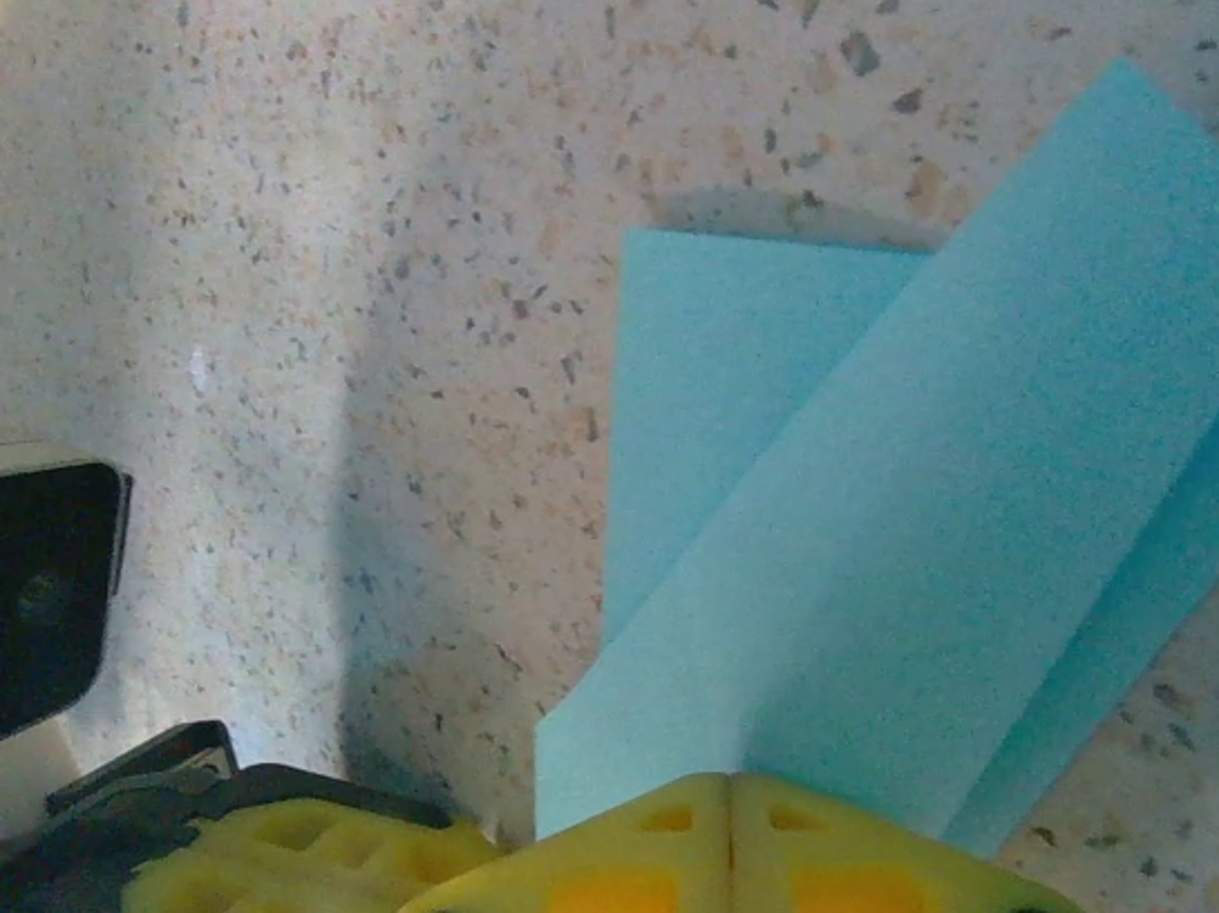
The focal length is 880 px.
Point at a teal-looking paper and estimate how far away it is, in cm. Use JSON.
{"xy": [853, 576], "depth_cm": 8.6}
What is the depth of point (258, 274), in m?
0.168
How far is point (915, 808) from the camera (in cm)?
8.7
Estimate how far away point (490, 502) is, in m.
0.135
